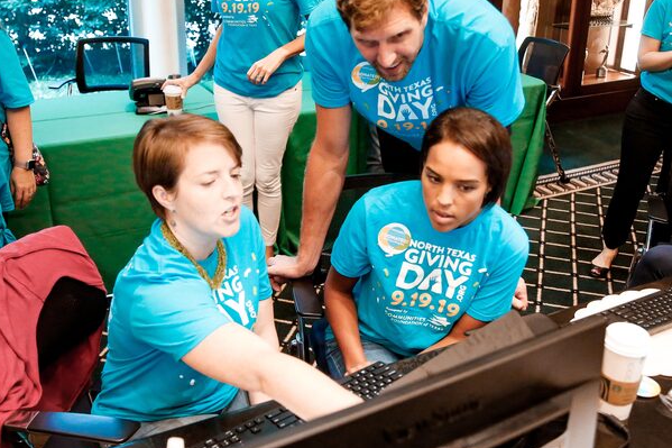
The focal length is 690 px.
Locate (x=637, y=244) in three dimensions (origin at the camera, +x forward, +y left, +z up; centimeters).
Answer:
(367, -160, -11)

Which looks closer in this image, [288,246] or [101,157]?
[101,157]

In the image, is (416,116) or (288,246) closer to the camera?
(416,116)

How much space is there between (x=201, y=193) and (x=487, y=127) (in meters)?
0.69

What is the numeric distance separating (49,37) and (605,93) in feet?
13.8

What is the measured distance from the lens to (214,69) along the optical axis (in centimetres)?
309

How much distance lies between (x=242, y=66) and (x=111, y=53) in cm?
144

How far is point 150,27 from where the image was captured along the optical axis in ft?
13.7

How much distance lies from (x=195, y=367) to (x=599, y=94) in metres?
5.13

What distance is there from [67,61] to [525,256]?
11.1ft

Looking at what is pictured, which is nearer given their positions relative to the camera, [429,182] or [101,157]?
[429,182]

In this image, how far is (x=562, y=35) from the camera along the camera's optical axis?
526 centimetres

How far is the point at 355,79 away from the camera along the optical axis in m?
1.99

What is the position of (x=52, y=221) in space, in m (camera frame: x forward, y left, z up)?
(2.74, 1.11, 0.01)

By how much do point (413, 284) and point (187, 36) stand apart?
3.15 metres

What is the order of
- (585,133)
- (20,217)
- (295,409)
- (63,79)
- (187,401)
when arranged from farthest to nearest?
(585,133) > (63,79) > (20,217) > (187,401) > (295,409)

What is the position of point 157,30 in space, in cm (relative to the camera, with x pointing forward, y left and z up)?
(416, 108, 117)

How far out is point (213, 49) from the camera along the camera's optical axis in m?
3.23

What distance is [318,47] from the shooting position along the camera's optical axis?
1.96 meters

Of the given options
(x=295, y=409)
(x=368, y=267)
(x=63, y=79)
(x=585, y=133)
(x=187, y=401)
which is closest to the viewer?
(x=295, y=409)

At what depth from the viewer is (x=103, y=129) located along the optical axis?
2810mm

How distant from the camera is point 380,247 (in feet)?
5.76

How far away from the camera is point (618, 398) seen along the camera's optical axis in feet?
4.21
